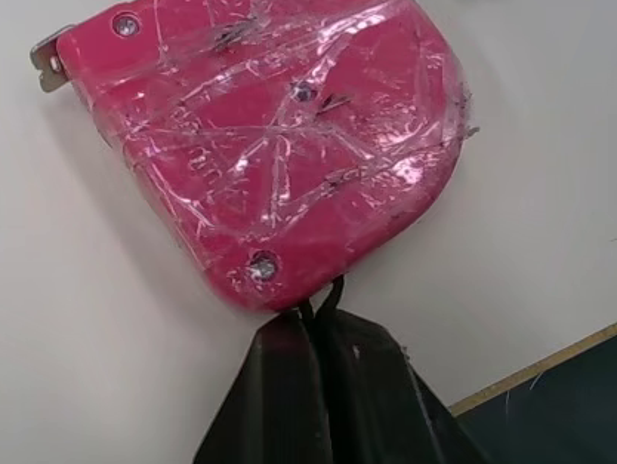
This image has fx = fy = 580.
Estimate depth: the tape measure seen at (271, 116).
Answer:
~94 mm
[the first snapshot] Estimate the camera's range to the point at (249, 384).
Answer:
~75 mm
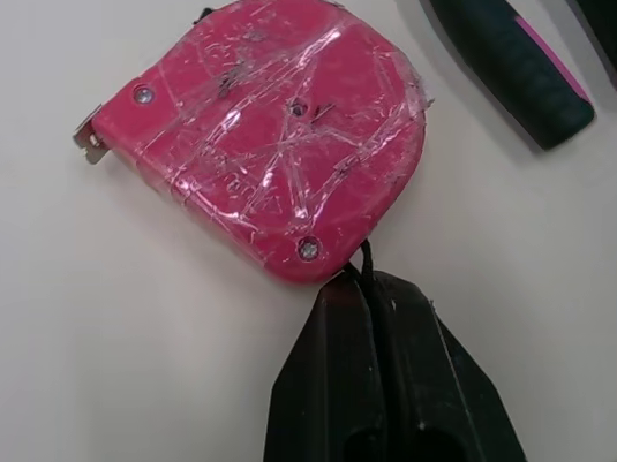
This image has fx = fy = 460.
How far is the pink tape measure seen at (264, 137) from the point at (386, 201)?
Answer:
~28 mm
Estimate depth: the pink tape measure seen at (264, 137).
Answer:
~93 mm
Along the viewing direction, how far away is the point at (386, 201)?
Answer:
~92 mm
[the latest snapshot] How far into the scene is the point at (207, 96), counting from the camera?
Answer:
~96 mm
